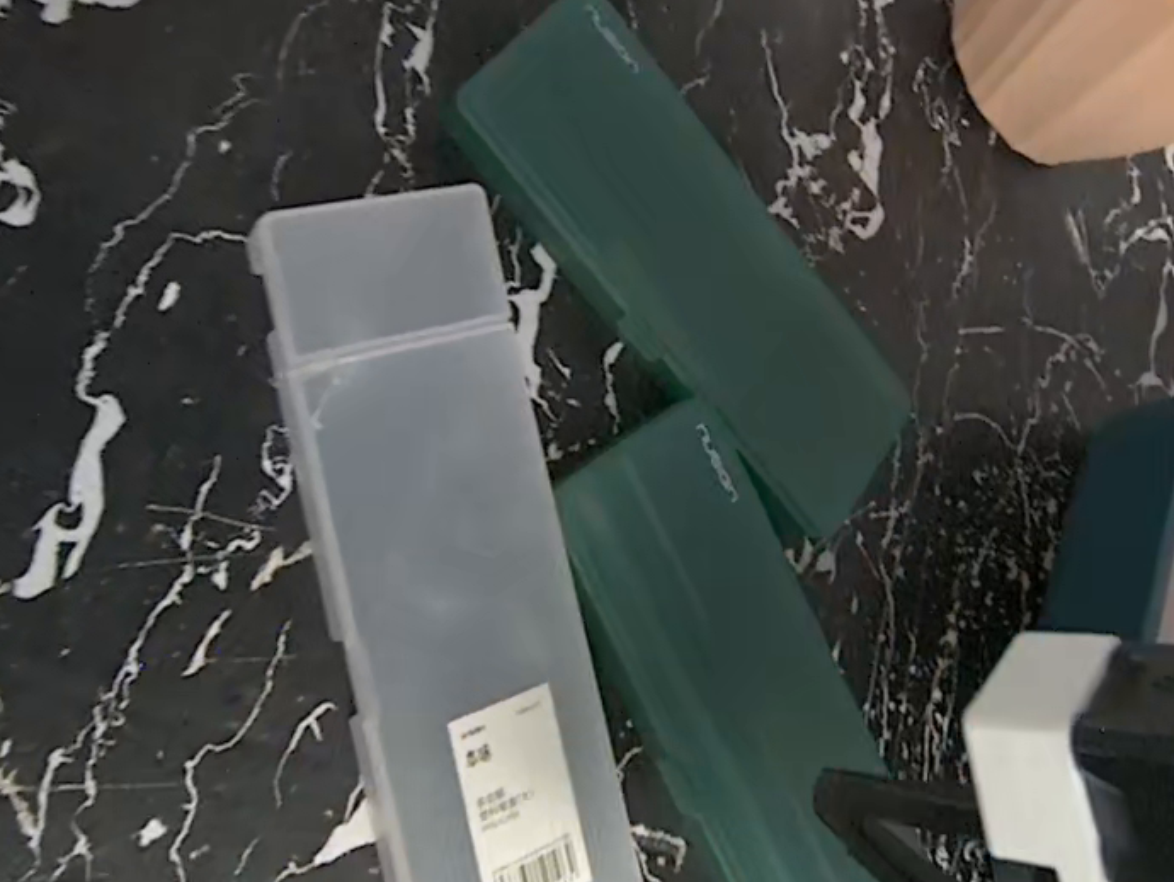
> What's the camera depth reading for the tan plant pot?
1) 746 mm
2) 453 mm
2
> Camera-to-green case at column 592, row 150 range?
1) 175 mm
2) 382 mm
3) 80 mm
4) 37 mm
2
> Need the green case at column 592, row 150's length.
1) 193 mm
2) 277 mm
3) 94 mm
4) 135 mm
1
